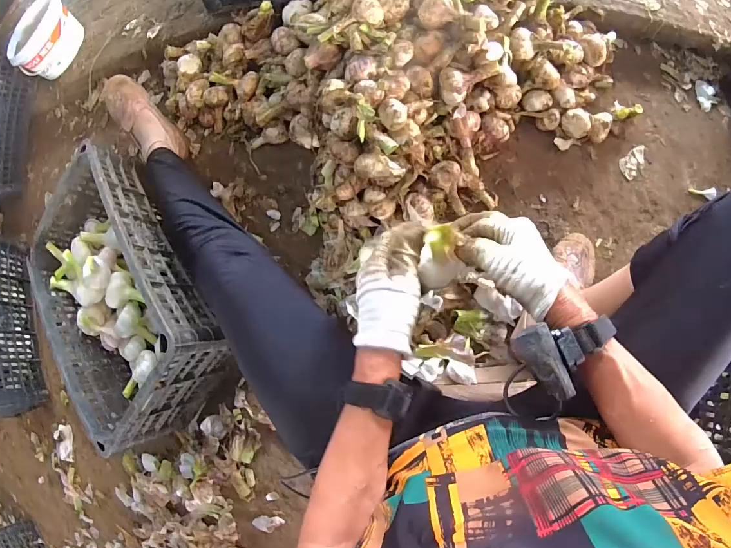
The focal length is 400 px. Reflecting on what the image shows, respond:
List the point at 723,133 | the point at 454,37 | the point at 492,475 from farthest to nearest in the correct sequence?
the point at 723,133, the point at 454,37, the point at 492,475

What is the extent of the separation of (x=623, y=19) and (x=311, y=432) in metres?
0.923

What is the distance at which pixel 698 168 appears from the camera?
59.6 cm

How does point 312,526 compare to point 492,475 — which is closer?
point 492,475

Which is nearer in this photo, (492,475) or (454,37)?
(492,475)

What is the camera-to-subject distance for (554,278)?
31.6 centimetres

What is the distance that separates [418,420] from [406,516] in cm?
13.2

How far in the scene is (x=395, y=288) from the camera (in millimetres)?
356

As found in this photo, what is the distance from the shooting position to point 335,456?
1.090 feet

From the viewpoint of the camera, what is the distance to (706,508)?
13.8cm

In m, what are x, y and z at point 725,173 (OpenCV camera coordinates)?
(0.765, -0.230, 0.579)

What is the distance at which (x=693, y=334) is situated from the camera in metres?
0.279

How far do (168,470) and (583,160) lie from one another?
1.008 meters

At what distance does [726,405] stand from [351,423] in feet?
1.925

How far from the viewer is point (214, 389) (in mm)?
675

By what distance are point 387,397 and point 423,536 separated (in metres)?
0.137

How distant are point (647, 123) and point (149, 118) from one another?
981 millimetres

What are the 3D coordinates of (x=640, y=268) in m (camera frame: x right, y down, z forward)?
(0.312, -0.006, 0.378)

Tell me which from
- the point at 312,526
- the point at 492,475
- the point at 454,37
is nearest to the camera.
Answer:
the point at 492,475

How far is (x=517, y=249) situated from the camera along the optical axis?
1.088ft

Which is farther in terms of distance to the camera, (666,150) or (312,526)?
(666,150)

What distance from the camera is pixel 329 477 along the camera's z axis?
32.6 centimetres

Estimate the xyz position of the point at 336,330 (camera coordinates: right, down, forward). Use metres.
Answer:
(-0.031, 0.058, 0.412)
